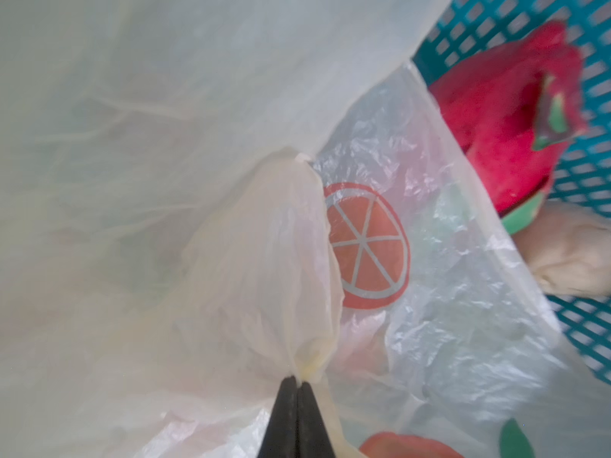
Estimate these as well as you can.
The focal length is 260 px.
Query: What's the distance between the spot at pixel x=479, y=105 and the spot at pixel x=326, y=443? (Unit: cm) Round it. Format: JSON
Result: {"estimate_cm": 17}
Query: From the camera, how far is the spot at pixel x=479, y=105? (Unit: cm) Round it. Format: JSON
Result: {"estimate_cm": 15}
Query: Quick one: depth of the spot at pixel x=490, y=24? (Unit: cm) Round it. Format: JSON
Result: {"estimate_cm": 18}
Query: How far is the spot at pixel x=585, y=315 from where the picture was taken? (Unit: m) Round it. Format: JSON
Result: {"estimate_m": 0.20}
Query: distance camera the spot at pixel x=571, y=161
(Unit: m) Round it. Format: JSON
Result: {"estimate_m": 0.19}
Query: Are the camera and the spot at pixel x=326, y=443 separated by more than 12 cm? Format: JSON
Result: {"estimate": false}
